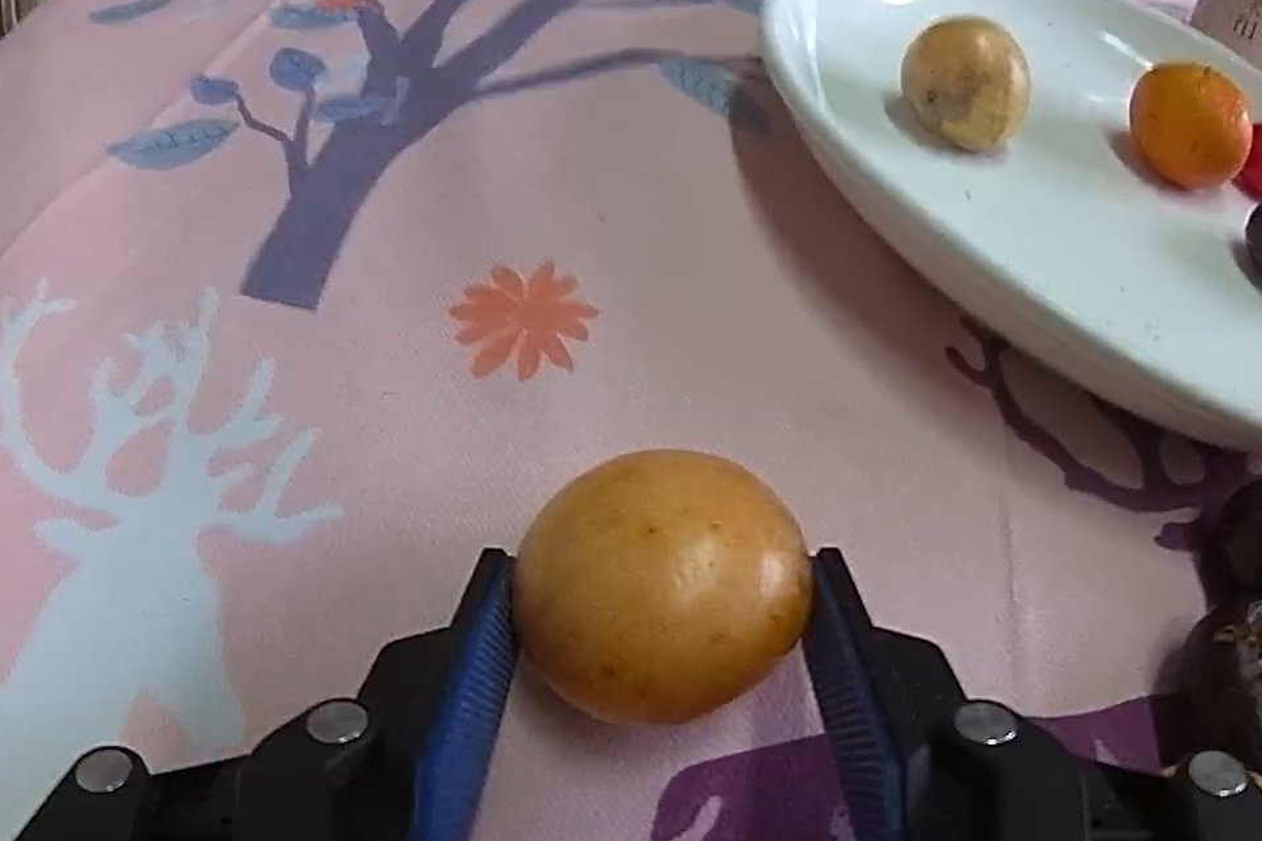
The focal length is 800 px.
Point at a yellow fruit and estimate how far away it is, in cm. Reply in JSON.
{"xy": [665, 586], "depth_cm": 10.1}
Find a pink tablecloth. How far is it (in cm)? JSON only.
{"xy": [150, 247], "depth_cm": 18.4}
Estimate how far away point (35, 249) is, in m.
0.173
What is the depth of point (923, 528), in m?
0.149
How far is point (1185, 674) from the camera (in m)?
0.119
